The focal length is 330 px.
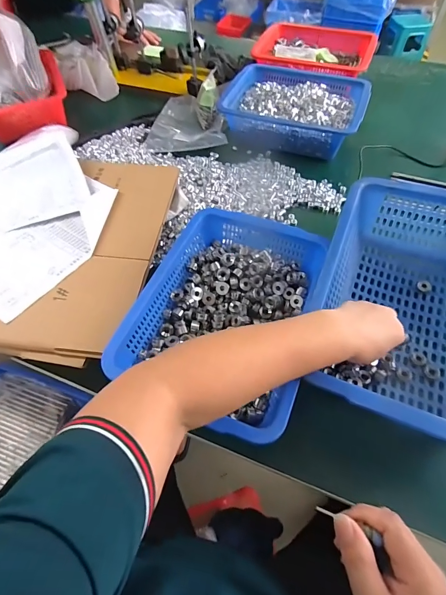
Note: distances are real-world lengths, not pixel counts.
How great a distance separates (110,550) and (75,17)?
1.761 m

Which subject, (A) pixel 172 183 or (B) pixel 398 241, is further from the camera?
(A) pixel 172 183

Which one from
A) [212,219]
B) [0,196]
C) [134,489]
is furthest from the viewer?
[0,196]

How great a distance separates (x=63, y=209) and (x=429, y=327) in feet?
2.140

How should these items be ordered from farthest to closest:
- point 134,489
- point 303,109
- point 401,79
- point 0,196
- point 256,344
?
1. point 401,79
2. point 303,109
3. point 0,196
4. point 256,344
5. point 134,489

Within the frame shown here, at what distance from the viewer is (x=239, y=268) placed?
0.514 metres

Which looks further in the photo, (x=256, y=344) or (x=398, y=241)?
(x=398, y=241)

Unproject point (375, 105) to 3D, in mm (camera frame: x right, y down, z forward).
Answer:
(415, -523, 858)

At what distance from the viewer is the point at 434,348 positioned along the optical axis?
49.3 centimetres

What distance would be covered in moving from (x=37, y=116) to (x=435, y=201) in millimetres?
910

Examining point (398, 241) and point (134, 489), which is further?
point (398, 241)

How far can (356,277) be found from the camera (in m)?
0.556

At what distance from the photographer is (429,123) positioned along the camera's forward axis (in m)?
0.784

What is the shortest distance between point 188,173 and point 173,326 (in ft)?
1.257

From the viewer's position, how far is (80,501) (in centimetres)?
19.1

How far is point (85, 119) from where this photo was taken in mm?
914

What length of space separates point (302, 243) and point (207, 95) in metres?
0.513

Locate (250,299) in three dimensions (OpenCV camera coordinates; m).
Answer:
(0.043, 0.001, 0.510)

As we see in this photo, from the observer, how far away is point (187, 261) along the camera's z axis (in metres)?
0.518

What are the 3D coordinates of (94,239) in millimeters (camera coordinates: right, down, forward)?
(-216, -101, 554)

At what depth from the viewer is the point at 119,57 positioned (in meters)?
0.919

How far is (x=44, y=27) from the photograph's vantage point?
1.273 metres

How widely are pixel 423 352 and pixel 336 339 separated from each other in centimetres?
24.3
